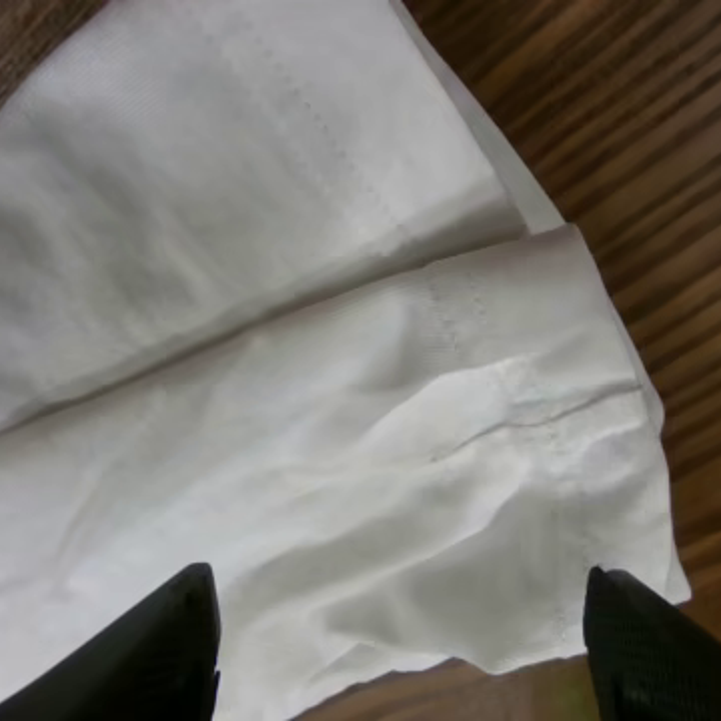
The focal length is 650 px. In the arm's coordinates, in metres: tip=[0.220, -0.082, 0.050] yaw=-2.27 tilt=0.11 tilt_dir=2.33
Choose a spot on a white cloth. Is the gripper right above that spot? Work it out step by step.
White cloth: at (379, 441)
Where the gripper would land: (421, 388)
Offset right in the image ≈ -0.010 m
Offset up in the image ≈ -0.015 m
Image right, in the arm's axes = (cos(yaw), sin(yaw)) = (cos(-2.27), sin(-2.27)) = (-0.644, -0.765)
Image up, in the arm's axes = (-sin(yaw), cos(yaw)) = (0.765, -0.644)
Move = offset right · image right + offset up · image up = -0.010 · (-0.644, -0.765) + (-0.015) · (0.765, -0.644) = (-0.005, 0.017) m
Goal = tip + move = (0.220, -0.082) + (-0.005, 0.017) = (0.215, -0.065) m
Length of the move = √((-0.005)² + 0.017²) = 0.018 m
Lined up (within 0.02 m)? 0.018 < 0.02, so yes
